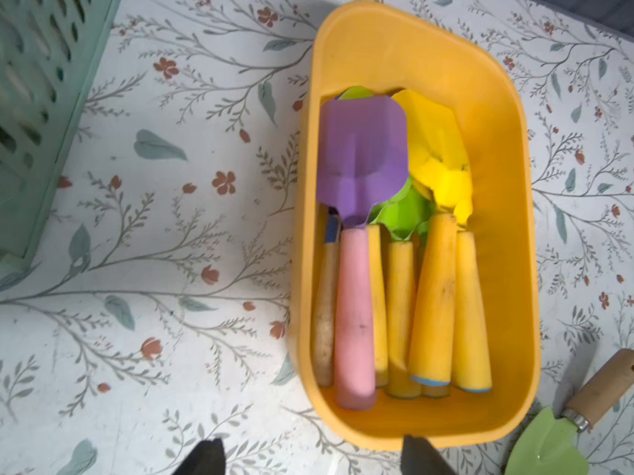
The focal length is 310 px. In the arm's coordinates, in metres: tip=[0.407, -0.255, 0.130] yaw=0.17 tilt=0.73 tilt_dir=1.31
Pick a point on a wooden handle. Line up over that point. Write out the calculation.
Wooden handle: at (608, 386)
Where the gripper would land: (246, 394)
Offset right in the picture ≈ 0.314 m
Offset up in the picture ≈ -0.009 m (as if seen from straight overhead; perspective puts the point's pixel above the landing spot)
Picture right, in the arm's axes = (cos(yaw), sin(yaw)) = (cos(0.17), sin(0.17)) = (0.986, 0.169)
Picture up, in the arm's axes = (-sin(yaw), cos(yaw)) = (-0.169, 0.986)
Move = offset right * picture right + offset up * picture up = 0.314 * (0.986, 0.169) + (-0.009) * (-0.169, 0.986) = (0.311, 0.044) m
New position = tip + move = (0.407, -0.255) + (0.311, 0.044) = (0.718, -0.211) m
Distance to move = sqrt(0.311^2 + 0.044^2) = 0.314 m
Lined up already (within 0.02 m)? 0.314 >= 0.02, so no
